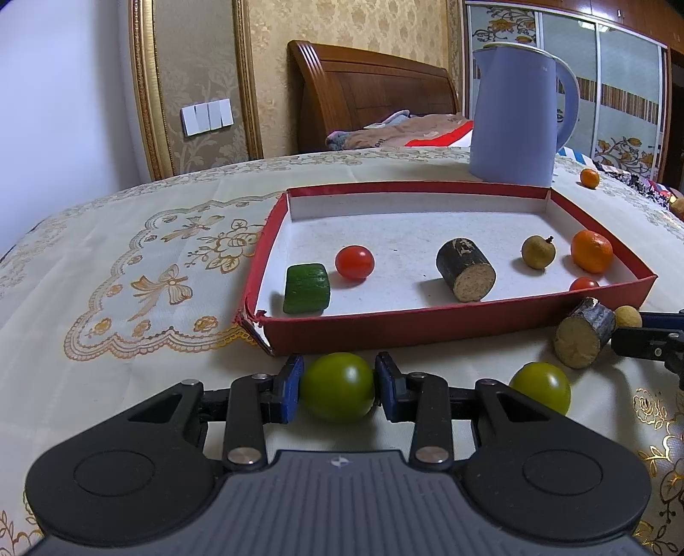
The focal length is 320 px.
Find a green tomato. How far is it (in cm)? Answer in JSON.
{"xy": [337, 392], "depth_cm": 12.5}
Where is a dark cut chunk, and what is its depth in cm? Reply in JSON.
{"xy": [584, 338], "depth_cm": 14.3}
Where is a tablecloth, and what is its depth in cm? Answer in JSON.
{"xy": [128, 265], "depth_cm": 28.1}
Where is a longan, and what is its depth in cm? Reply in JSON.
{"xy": [538, 252], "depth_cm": 22.9}
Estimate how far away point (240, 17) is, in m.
0.721
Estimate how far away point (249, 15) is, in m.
0.743
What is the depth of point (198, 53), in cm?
69.2
